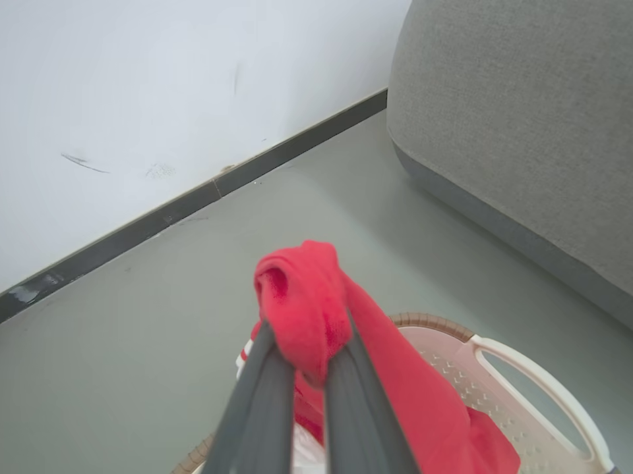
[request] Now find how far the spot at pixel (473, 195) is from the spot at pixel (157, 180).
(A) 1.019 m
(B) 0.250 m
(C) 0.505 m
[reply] (C)
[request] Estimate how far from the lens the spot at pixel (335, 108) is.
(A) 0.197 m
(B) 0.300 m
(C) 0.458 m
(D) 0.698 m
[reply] (D)
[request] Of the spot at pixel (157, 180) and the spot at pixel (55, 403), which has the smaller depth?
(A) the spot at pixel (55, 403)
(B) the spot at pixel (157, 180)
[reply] (A)
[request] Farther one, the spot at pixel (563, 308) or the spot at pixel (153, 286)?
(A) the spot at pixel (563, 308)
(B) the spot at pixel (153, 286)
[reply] (B)
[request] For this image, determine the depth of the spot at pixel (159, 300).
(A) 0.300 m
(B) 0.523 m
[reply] (B)
